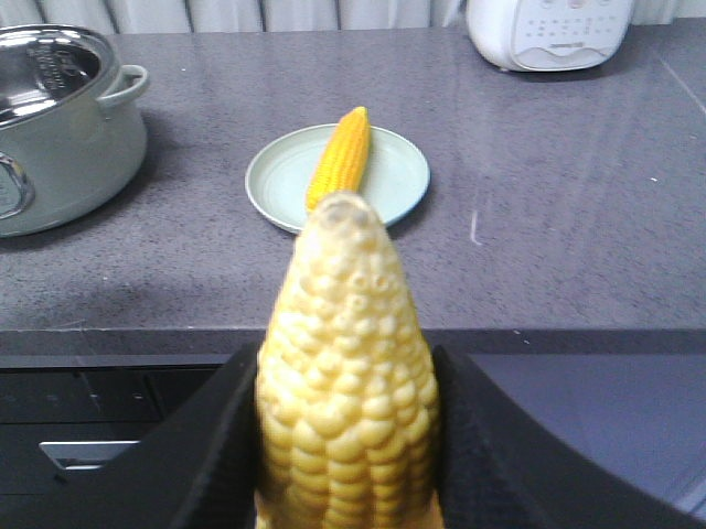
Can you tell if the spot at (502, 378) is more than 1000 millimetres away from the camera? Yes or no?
No.
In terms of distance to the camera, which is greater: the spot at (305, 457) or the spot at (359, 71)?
The spot at (359, 71).
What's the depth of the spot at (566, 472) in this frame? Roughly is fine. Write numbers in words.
Seventy-one millimetres.
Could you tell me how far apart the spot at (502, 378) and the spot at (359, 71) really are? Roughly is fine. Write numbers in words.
Four hundred ninety-seven millimetres.
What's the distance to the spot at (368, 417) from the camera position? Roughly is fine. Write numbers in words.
Ninety-two millimetres.
